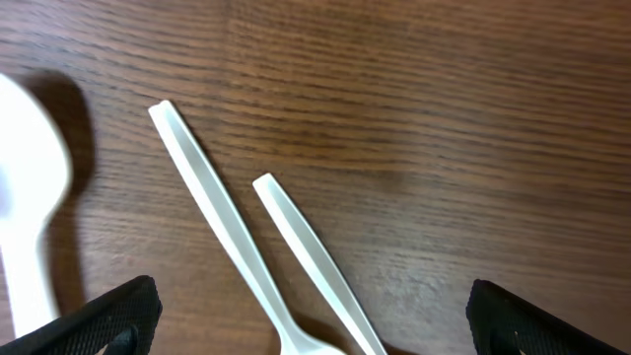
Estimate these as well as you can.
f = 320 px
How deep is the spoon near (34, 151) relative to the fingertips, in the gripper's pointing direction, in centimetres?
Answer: around 2.2 cm
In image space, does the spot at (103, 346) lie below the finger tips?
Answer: yes
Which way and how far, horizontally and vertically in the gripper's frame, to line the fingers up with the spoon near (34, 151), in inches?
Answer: left by 3.5 in, up by 1.4 in
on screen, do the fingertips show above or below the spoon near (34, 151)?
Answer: below
